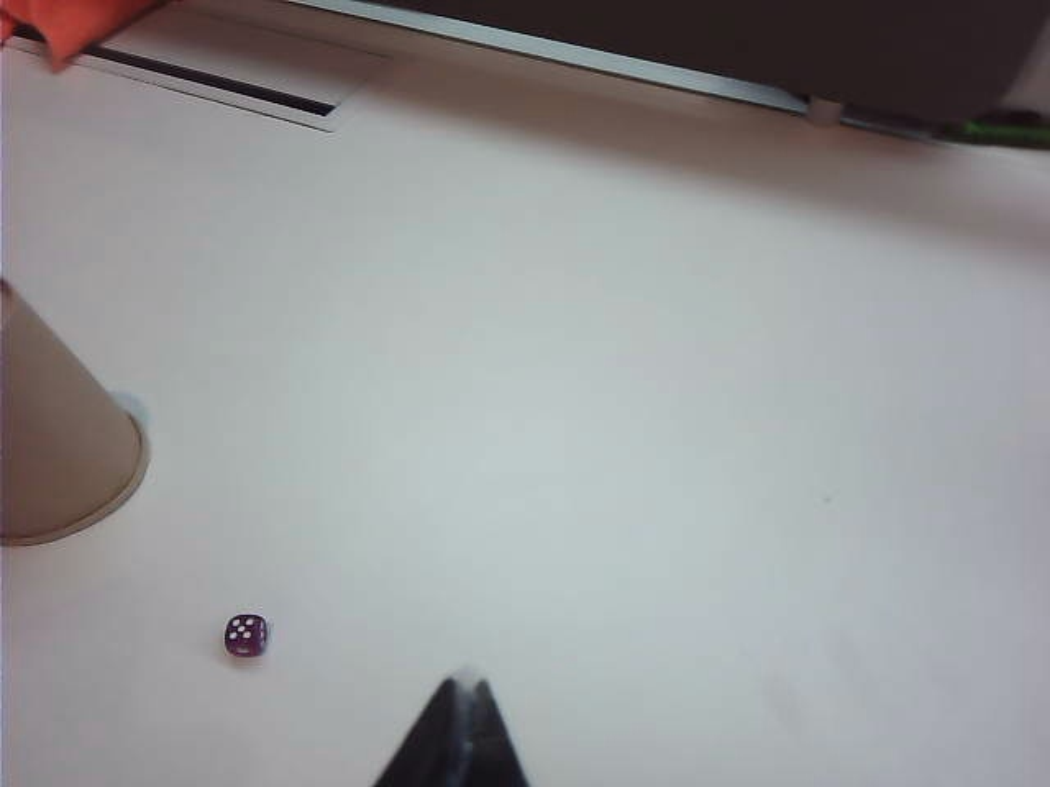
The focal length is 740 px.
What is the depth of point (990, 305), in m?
0.409
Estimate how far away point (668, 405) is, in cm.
36.2
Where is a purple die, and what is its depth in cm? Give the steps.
Location: (248, 636)
Edge pixels: (246, 614), (246, 658)
Size in pixels = 658 - 614 = 44 px
True size ≈ 1.6 cm
Depth = focal length · true size / size in pixels = 740 · 1.6 / 44 = 26.9 cm
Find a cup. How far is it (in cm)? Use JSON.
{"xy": [58, 451], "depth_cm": 29.1}
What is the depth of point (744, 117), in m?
0.531
